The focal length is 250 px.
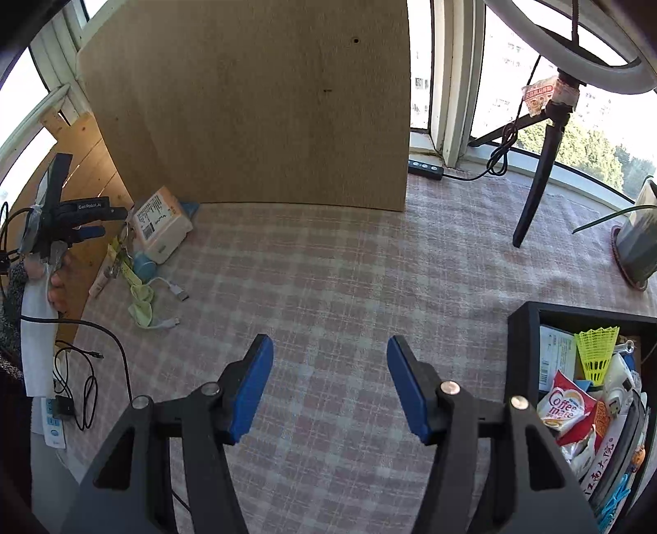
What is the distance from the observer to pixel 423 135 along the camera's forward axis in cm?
33.9

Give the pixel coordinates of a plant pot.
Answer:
[637,242]

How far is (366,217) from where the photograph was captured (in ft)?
0.989

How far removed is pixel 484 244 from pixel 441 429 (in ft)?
0.865

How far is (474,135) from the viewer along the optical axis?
311mm

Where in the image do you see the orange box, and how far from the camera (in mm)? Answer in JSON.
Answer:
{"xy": [160, 224], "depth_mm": 297}

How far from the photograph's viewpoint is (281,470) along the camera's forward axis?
0.181 m

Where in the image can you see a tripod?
(538,177)

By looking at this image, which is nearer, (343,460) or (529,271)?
(343,460)

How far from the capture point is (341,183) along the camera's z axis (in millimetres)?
288

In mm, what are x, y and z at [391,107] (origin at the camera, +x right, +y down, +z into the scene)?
(60, -161, 202)

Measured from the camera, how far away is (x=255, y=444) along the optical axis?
0.645 feet

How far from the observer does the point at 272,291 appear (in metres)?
0.274

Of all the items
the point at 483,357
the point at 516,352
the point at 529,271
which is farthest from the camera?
the point at 529,271

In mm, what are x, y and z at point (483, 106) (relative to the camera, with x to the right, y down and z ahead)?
(227, -246, 259)

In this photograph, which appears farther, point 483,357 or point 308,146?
point 308,146

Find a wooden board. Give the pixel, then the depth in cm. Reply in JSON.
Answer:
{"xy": [255, 103], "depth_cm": 22.7}

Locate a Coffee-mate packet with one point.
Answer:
(565, 407)

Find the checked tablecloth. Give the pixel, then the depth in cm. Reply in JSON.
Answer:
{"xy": [329, 267], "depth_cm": 27.6}

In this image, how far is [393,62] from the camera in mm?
165

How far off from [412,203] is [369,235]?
76 millimetres

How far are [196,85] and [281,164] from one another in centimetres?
16.0

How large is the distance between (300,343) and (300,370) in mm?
28
